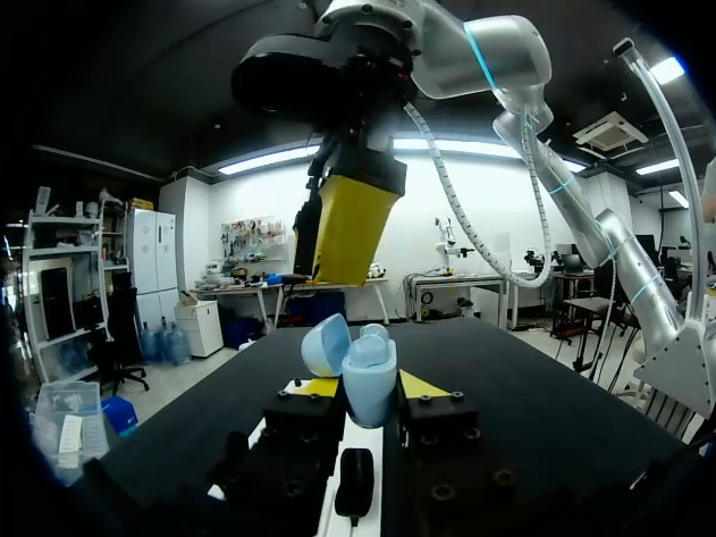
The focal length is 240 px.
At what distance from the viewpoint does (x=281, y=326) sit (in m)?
2.740

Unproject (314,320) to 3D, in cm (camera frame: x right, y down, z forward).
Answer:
(-53.3, 63.3, 285.7)

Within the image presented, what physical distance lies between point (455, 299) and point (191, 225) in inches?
158.80

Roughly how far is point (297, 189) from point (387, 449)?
349.1cm

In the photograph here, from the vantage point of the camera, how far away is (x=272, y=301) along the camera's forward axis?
10.008 ft

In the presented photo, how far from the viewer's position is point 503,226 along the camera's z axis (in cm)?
293.0

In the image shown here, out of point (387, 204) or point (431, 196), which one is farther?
point (431, 196)

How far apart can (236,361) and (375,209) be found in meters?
0.543

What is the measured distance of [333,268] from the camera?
8.5 centimetres

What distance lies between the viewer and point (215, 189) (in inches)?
135.14

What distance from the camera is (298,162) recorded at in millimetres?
3307

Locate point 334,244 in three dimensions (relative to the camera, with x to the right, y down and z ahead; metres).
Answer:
(-0.008, -0.008, 0.082)

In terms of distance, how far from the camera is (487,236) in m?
2.951

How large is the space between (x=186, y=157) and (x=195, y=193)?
67.5cm

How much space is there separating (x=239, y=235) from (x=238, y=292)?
1.095m

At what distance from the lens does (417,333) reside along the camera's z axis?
0.629 m

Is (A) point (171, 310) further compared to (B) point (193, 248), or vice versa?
(B) point (193, 248)

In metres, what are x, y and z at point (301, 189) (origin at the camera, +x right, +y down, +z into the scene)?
(-0.830, -1.155, 3.285)

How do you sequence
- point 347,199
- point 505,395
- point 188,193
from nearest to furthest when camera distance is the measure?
point 347,199
point 505,395
point 188,193

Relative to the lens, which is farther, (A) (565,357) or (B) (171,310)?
(B) (171,310)

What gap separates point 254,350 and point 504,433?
0.565 meters

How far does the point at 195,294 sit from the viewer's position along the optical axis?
280.3 cm

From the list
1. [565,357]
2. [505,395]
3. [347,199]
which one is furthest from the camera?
[565,357]
